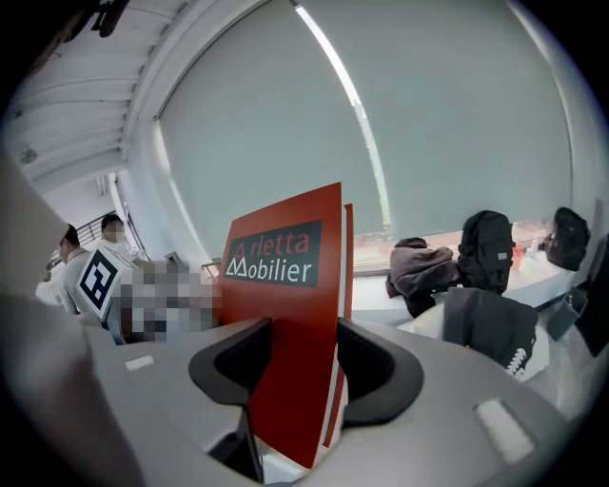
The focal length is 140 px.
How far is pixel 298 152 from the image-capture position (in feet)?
2.25

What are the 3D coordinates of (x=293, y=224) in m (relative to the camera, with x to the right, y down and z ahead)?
(-0.010, -0.022, 0.133)

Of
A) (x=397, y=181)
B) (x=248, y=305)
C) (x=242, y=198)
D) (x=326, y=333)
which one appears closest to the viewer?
(x=326, y=333)

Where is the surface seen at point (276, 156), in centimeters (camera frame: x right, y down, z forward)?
(-15.9, -51.9, 73.1)

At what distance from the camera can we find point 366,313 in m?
0.73

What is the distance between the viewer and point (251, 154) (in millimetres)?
770

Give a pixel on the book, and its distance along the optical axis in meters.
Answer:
(285,286), 0.120 meters

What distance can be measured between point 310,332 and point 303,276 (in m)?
0.04

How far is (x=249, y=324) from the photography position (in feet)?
0.30

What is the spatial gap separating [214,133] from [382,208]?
3.972ft

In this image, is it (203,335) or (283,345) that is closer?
(203,335)

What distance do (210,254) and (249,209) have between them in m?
0.86

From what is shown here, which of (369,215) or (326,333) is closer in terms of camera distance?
(326,333)

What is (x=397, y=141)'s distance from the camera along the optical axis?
1.664ft

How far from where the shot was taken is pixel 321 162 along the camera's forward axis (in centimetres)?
67.4

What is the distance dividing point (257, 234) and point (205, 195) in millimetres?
1291

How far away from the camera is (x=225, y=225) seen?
3.687ft

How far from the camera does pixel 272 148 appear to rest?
0.72 metres
